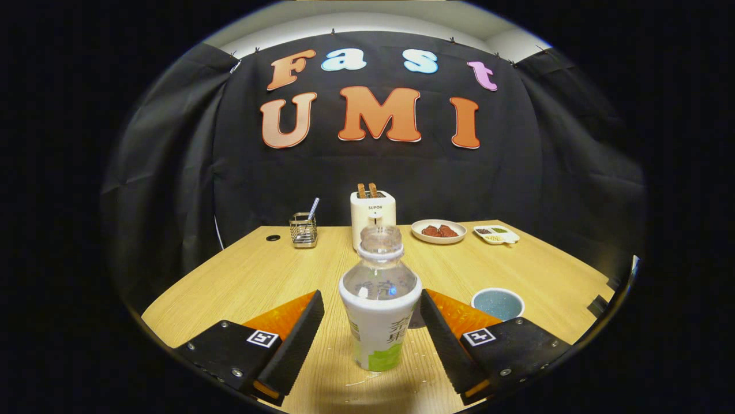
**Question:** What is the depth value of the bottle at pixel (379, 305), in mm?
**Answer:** approx. 100 mm

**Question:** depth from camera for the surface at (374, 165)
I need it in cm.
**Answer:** approx. 72.0 cm

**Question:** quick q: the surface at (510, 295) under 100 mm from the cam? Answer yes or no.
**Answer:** no

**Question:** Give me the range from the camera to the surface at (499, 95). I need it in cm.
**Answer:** approx. 67.8 cm

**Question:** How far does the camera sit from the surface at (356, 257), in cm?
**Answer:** approx. 44.0 cm

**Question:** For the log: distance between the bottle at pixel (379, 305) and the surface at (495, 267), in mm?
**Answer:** approx. 403 mm

